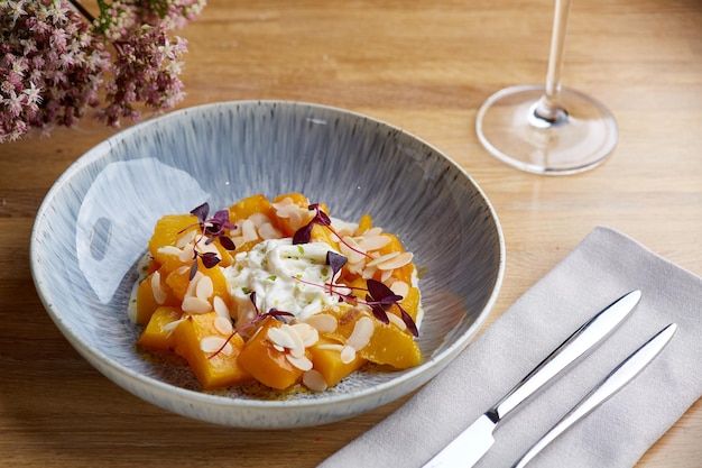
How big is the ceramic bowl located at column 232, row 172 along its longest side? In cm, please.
22.1 cm.
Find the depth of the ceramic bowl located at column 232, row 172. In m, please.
0.688 m.
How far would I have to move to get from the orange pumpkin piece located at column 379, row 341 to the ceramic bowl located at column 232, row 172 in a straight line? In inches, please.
6.3 in.
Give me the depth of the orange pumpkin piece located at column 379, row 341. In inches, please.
22.3 in.
